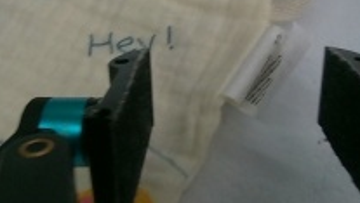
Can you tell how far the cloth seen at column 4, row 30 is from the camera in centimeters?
As far as I can tell, the cloth seen at column 4, row 30 is 14.9 cm from the camera.

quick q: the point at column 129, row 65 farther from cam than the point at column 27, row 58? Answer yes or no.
no

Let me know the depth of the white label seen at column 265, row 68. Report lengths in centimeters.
Measured from the camera, the white label seen at column 265, row 68 is 13.2 cm away.

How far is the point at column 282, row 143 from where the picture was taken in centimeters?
Measured from the camera, the point at column 282, row 143 is 12.2 cm away.

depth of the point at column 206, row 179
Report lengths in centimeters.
Looking through the camera, the point at column 206, row 179 is about 12.0 cm away.

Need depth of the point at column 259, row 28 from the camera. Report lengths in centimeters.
From the lens, the point at column 259, row 28 is about 13.9 cm away.

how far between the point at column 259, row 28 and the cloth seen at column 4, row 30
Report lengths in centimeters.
From the point at column 259, row 28 to the cloth seen at column 4, row 30 it is 10.0 cm.

